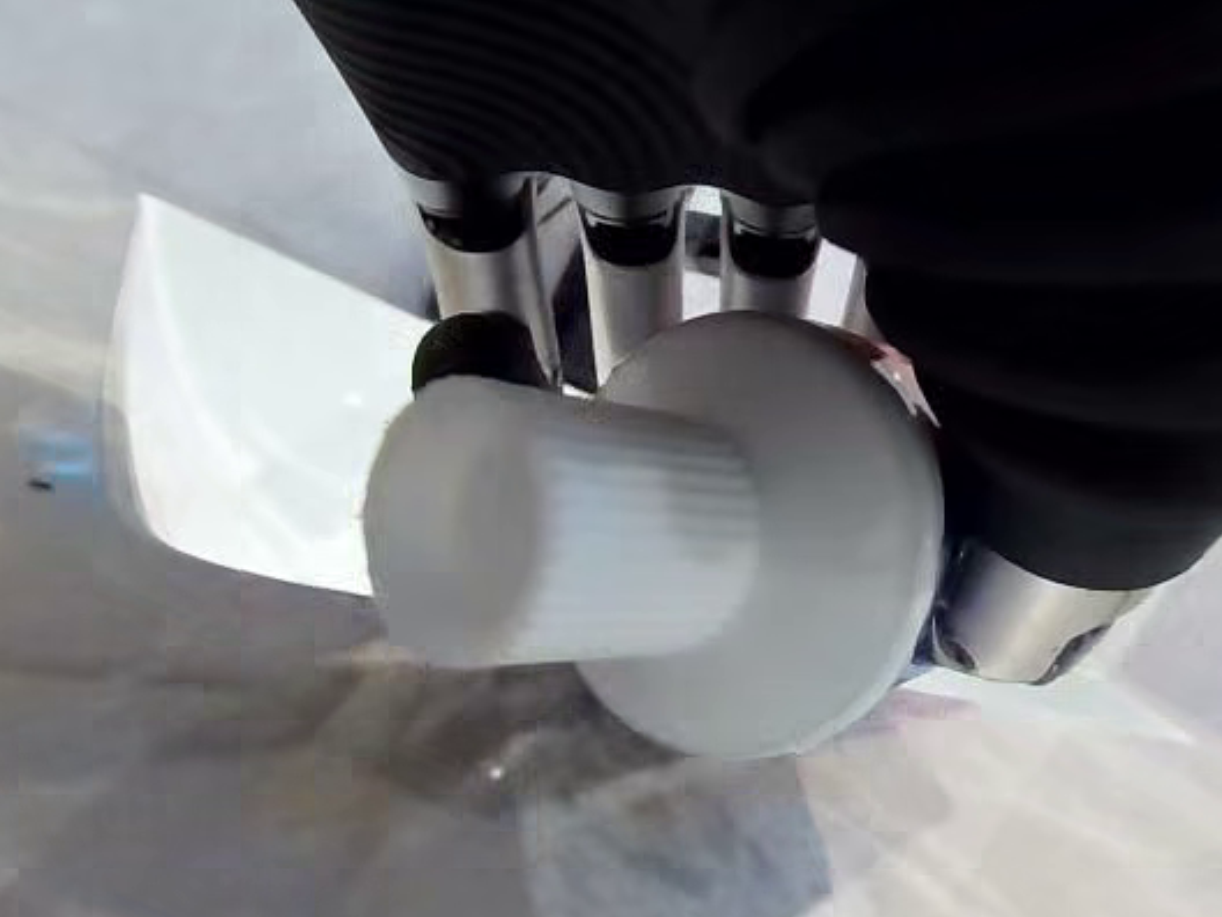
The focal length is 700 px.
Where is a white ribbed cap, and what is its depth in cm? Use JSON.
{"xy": [568, 561], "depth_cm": 6.0}
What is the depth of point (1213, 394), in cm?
4.8
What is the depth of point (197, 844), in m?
0.09
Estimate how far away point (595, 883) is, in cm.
13.4
